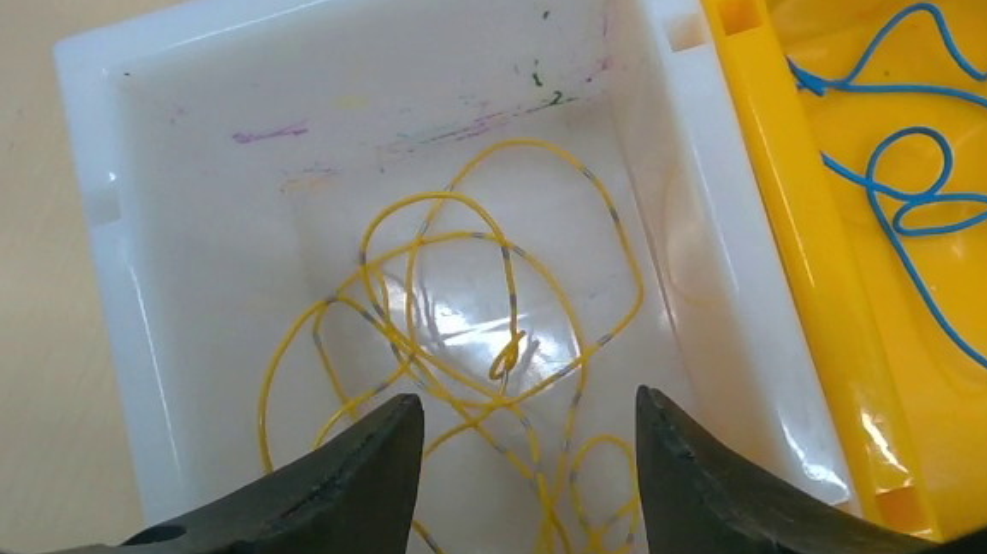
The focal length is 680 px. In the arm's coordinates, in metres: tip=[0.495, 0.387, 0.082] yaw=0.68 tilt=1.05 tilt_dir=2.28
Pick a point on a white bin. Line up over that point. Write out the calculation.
White bin: at (252, 118)
Going straight down, the gripper lands at: (540, 413)
Gap right in the image: about -0.062 m
Gap up in the image: about 0.064 m
Image right, in the arm's axes = (cos(yaw), sin(yaw)) = (cos(0.68), sin(0.68)) = (0.778, 0.629)
Image up, in the arm's axes = (-sin(yaw), cos(yaw)) = (-0.629, 0.778)
Move = gap right * image right + gap up * image up = -0.062 * (0.778, 0.629) + 0.064 * (-0.629, 0.778) = (-0.088, 0.011) m
Goal = tip + move = (0.495, 0.387) + (-0.088, 0.011) = (0.407, 0.398) m
Length of the move = sqrt((-0.088)^2 + 0.011^2) = 0.089 m
Lined up before moving (within 0.02 m)? 0.089 >= 0.02, so no
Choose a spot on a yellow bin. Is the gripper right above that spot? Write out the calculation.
Yellow bin: at (951, 450)
Going straight down, the gripper lands at: (540, 413)
Gap right in the image: about 0.109 m
Gap up in the image: about -0.012 m
Image right, in the arm's axes = (cos(yaw), sin(yaw)) = (cos(0.68), sin(0.68)) = (0.778, 0.629)
Image up, in the arm's axes = (-sin(yaw), cos(yaw)) = (-0.629, 0.778)
Move = gap right * image right + gap up * image up = 0.109 * (0.778, 0.629) + (-0.012) * (-0.629, 0.778) = (0.092, 0.059) m
Goal = tip + move = (0.495, 0.387) + (0.092, 0.059) = (0.587, 0.446) m
Length of the move = sqrt(0.092^2 + 0.059^2) = 0.109 m
Lined up (within 0.02 m)? 0.109 >= 0.02, so no
